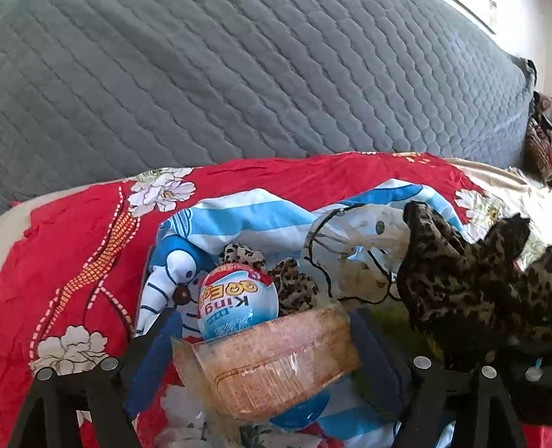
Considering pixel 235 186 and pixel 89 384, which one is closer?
pixel 89 384

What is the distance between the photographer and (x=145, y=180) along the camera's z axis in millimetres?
356

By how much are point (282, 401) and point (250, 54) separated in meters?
0.50

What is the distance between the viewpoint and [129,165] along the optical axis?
1.360 ft

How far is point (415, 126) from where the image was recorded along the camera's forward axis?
1.834 ft

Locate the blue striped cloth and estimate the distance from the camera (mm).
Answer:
(256, 224), 198 mm

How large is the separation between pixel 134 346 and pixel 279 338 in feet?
0.19

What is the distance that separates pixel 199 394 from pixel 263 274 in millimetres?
82

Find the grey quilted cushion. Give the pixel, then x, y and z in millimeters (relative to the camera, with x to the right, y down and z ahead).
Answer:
(231, 68), at (-78, -285, 395)

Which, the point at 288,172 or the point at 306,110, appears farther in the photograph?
the point at 306,110

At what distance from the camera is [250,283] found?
0.14m

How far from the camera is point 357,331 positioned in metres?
0.09

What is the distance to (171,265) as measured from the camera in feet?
0.59

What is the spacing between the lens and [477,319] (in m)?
0.09

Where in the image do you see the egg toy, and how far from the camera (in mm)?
[238,303], 129 mm

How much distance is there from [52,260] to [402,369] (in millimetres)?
324

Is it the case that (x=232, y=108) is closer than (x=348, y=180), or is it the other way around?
(x=348, y=180)

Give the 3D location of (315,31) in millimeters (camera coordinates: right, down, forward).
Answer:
(82, -388, 395)

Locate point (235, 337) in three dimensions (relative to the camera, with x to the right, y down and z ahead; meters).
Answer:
(-0.016, 0.046, 0.094)

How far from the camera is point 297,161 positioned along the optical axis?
412 mm
